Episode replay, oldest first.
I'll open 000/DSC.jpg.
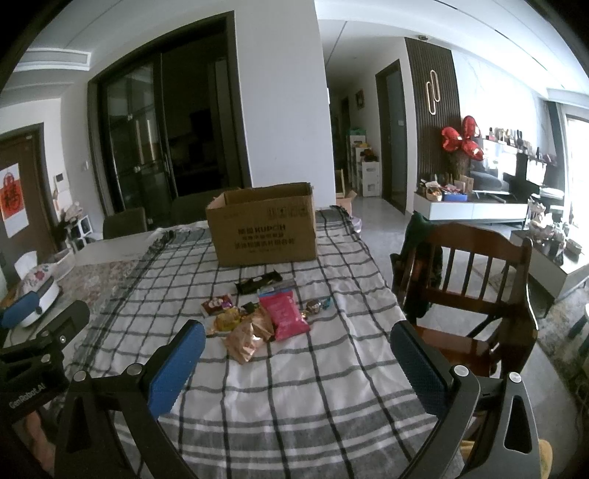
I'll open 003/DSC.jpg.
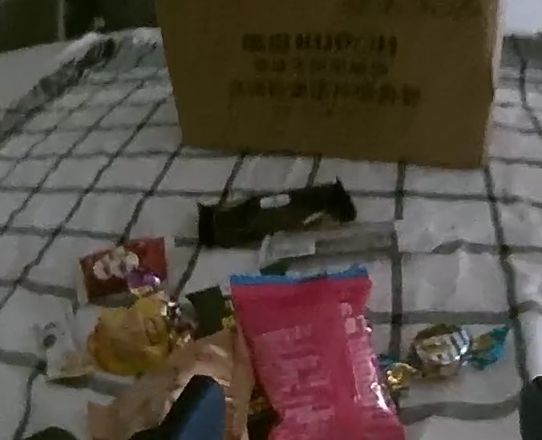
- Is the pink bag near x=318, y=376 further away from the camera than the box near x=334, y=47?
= no
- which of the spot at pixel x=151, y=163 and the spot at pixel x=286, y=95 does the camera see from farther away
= spot at pixel x=151, y=163
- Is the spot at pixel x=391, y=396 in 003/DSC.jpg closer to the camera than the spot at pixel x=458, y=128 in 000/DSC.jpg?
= yes
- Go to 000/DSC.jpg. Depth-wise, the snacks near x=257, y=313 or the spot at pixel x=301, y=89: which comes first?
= snacks near x=257, y=313
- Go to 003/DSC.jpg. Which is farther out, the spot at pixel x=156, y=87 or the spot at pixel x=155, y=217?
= spot at pixel x=156, y=87
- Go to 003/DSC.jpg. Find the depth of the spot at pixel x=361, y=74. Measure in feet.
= 1.0
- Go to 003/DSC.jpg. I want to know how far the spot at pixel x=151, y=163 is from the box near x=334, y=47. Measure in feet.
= 0.6
